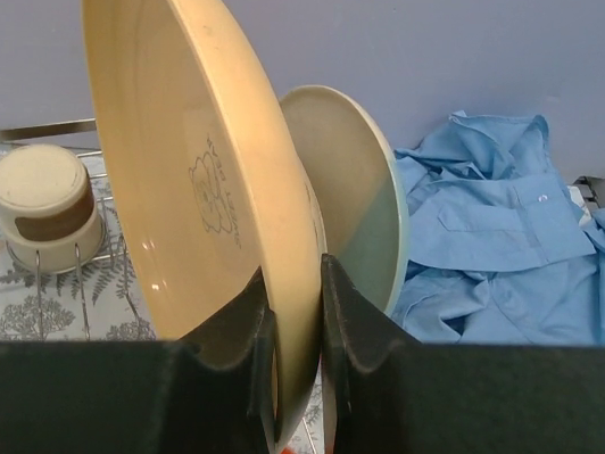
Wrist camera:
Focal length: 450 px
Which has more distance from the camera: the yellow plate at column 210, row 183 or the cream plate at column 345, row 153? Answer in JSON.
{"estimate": "cream plate"}
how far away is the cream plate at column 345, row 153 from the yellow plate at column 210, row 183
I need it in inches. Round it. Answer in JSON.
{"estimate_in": 6}
